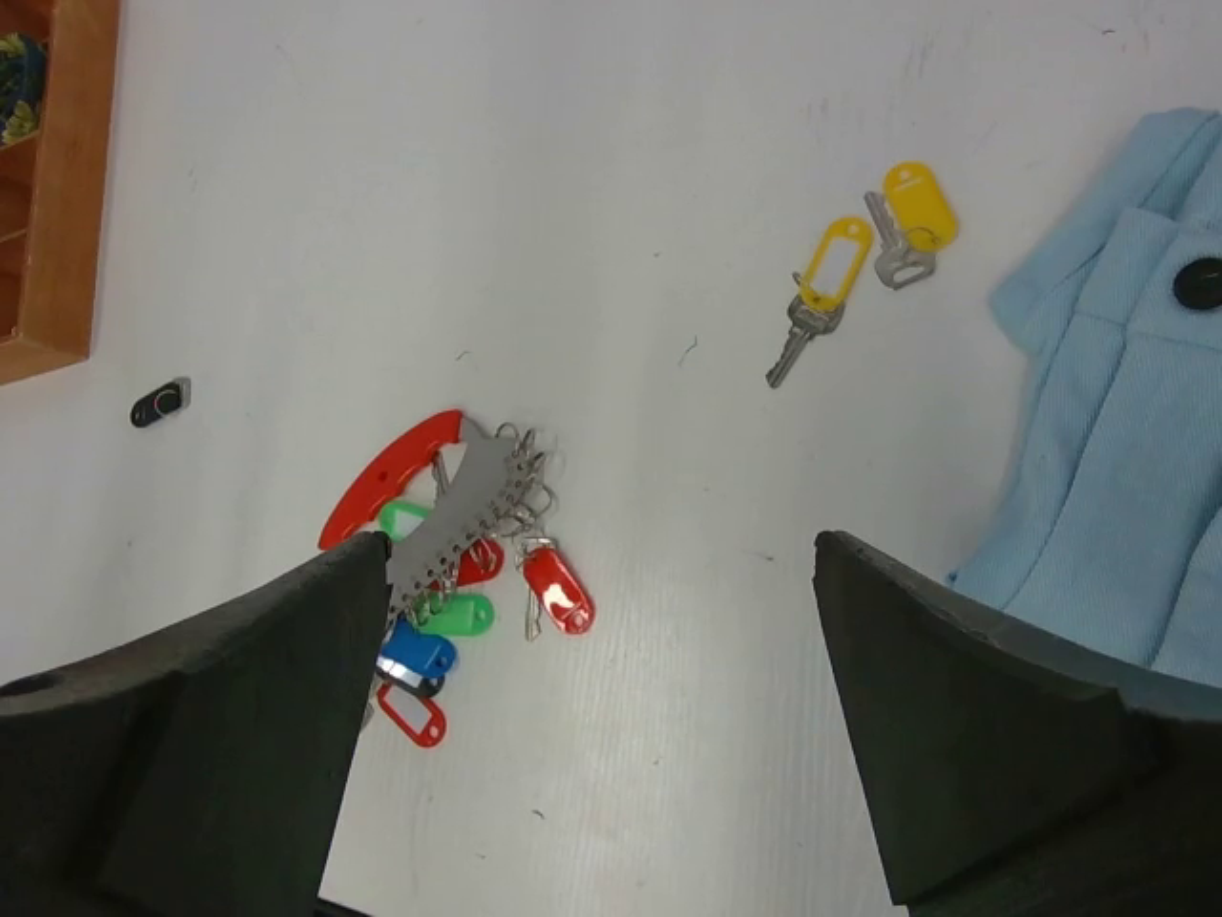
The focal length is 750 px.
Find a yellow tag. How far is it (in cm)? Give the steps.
Pixel: (927, 220)
Edges: (896, 219), (942, 195)
Size in pixels = √((942 - 896)² + (219 - 195)²) = 52 px
True size ≈ 2.2 cm
Depth = focal length × true size / size in pixels = 750 × 2.2 / 52 = 31.7 cm
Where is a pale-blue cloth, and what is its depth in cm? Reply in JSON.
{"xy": [1100, 553], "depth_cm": 25.3}
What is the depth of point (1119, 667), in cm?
8.1
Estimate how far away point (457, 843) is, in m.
0.377
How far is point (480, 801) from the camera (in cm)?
37.6
